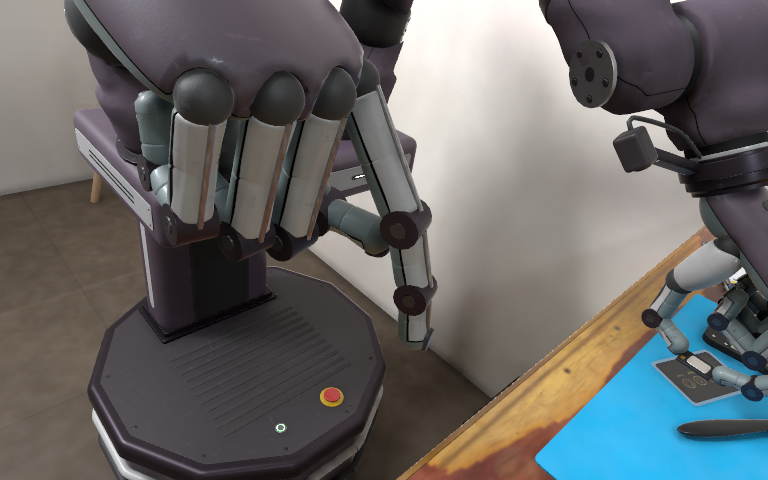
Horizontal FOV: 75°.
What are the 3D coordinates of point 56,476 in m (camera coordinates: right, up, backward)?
(-0.684, -0.494, -1.052)

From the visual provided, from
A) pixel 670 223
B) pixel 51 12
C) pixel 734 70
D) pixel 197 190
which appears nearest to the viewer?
pixel 197 190

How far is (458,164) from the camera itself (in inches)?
49.47

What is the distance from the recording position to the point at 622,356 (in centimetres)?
47.5

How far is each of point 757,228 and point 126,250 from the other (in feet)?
5.84

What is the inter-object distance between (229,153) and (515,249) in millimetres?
1081

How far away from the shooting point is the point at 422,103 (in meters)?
1.29

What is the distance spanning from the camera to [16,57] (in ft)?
5.62

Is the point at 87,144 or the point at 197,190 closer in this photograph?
the point at 197,190

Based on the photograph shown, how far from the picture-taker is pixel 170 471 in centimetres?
85.1

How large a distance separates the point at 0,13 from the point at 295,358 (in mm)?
1543

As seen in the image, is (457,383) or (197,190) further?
(457,383)

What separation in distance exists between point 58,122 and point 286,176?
7.017 ft

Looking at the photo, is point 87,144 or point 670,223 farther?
point 670,223

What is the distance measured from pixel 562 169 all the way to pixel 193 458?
0.90 meters

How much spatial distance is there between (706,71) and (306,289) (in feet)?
3.48

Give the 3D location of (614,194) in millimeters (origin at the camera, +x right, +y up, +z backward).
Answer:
(455, 90, -994)

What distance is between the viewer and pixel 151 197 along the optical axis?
595 mm

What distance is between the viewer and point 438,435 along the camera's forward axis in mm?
1276

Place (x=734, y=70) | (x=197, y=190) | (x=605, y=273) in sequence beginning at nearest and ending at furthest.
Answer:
1. (x=197, y=190)
2. (x=734, y=70)
3. (x=605, y=273)

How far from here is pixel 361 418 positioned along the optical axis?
98.3 cm

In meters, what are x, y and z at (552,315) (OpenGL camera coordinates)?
(0.395, -0.177, -1.180)

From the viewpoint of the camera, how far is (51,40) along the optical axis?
175.9 cm
